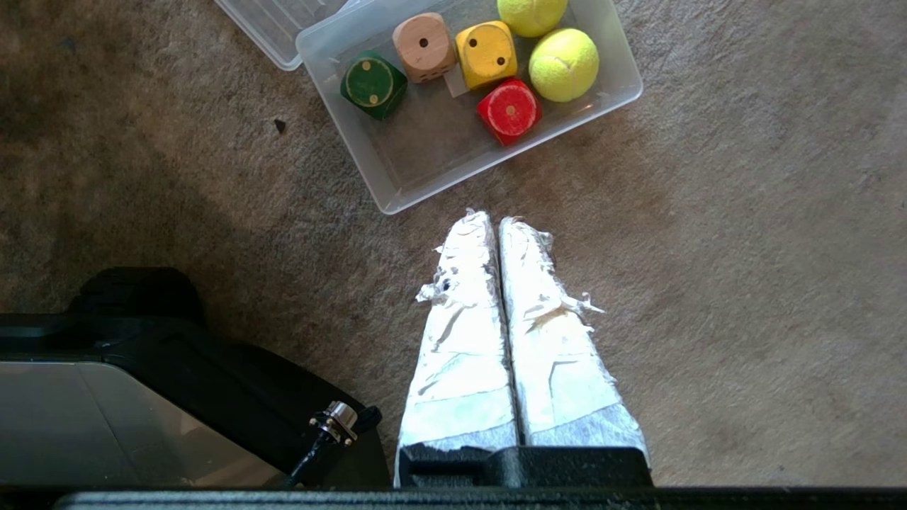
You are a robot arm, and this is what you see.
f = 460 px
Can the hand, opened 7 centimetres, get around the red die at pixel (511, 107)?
yes
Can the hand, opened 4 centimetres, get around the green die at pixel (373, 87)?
no
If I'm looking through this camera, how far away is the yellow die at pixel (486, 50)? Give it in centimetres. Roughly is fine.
42 centimetres
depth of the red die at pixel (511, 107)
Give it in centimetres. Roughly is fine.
43 centimetres
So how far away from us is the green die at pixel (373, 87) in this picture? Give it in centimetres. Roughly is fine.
43 centimetres
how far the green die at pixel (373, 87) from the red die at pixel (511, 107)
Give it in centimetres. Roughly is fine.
13 centimetres
